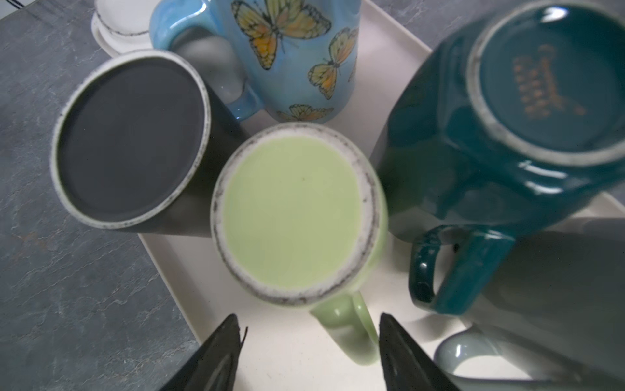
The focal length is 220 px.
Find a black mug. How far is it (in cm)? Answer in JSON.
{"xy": [128, 142], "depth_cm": 9.7}
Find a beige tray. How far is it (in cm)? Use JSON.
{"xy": [304, 355], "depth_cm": 15.8}
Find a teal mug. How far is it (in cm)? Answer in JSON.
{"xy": [507, 118], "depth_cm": 6.0}
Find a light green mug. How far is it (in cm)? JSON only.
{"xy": [291, 209], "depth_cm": 7.3}
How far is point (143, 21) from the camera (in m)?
0.13
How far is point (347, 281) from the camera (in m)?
0.07
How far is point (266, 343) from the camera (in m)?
0.16
